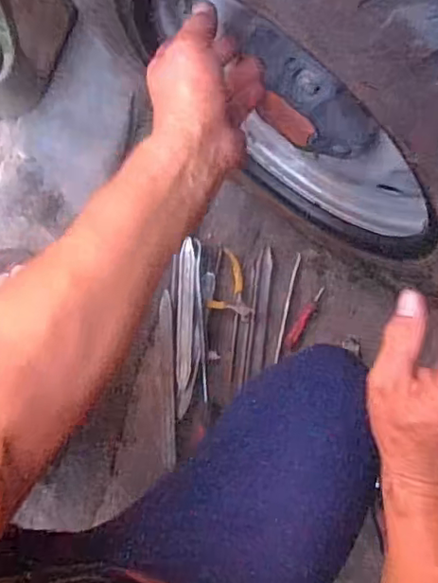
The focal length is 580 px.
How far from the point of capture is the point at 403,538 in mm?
361

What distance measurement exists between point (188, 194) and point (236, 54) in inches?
6.37

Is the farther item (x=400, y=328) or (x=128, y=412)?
(x=128, y=412)

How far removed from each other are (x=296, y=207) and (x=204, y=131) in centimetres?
28.8

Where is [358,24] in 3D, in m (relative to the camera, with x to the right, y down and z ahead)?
(0.064, -0.124, 0.266)

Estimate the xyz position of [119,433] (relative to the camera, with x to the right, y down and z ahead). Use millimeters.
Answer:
(-123, 178, 728)

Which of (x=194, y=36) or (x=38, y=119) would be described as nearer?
(x=194, y=36)

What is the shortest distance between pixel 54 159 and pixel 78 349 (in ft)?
1.321

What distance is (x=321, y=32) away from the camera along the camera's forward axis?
0.289 meters

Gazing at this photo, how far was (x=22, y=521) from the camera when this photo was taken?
0.662 m

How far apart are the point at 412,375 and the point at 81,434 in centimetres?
47.5

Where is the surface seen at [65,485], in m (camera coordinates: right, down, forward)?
(-0.181, 0.229, 0.693)

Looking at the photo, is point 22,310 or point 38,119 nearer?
point 22,310

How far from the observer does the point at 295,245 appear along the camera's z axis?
75.5 centimetres

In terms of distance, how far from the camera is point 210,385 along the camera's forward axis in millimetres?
746

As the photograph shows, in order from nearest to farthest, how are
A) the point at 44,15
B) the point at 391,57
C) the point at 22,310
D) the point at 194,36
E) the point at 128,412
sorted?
the point at 391,57 < the point at 22,310 < the point at 194,36 < the point at 44,15 < the point at 128,412

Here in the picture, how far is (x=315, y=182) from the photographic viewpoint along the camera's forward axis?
605 mm

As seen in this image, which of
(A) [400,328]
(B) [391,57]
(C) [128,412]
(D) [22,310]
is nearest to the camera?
(B) [391,57]

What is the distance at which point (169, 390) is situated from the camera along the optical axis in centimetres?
74.4

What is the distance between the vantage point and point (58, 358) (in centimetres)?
30.8

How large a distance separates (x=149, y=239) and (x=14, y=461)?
5.52 inches

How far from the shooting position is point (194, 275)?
724 mm

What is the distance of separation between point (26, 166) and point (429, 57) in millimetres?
500
